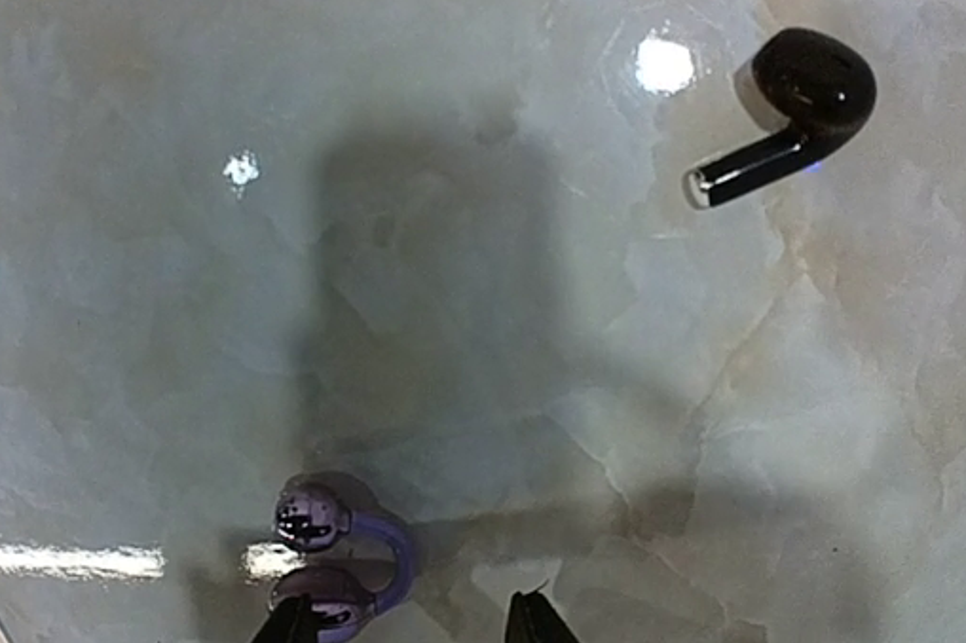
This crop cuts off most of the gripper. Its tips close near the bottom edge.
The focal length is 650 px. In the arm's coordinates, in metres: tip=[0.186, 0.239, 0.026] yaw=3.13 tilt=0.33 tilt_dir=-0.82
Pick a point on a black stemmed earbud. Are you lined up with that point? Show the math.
Black stemmed earbud: pixel (794, 105)
Spot straight below the gripper: (433, 562)
Error right in the picture ~ 0.052 m
Error up in the picture ~ 0.079 m
Picture right, in the arm's axes = (cos(yaw), sin(yaw)) = (cos(3.13), sin(3.13)) = (-1.000, 0.012)
Picture up, in the arm's axes = (-sin(yaw), cos(yaw)) = (-0.012, -1.000)
Move = error right * picture right + error up * picture up = 0.052 * (-1.000, 0.012) + 0.079 * (-0.012, -1.000) = (-0.053, -0.078) m
New position = tip + move = (0.186, 0.239) + (-0.053, -0.078) = (0.133, 0.161) m
Distance to move = sqrt((-0.053)**2 + (-0.078)**2) = 0.094 m
Lined up (within 0.02 m)? 0.094 >= 0.02, so no
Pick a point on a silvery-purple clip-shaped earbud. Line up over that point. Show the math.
Silvery-purple clip-shaped earbud: pixel (310, 516)
Spot straight below the gripper: (433, 562)
Error right in the picture ~ -0.020 m
Error up in the picture ~ 0.013 m
Picture right, in the arm's axes = (cos(yaw), sin(yaw)) = (cos(3.13), sin(3.13)) = (-1.000, 0.012)
Picture up, in the arm's axes = (-sin(yaw), cos(yaw)) = (-0.012, -1.000)
Move = error right * picture right + error up * picture up = -0.020 * (-1.000, 0.012) + 0.013 * (-0.012, -1.000) = (0.020, -0.013) m
New position = tip + move = (0.186, 0.239) + (0.020, -0.013) = (0.206, 0.226) m
Distance to move = sqrt(0.020**2 + (-0.013)**2) = 0.024 m
Lined up already (within 0.02 m)? 0.024 >= 0.02, so no
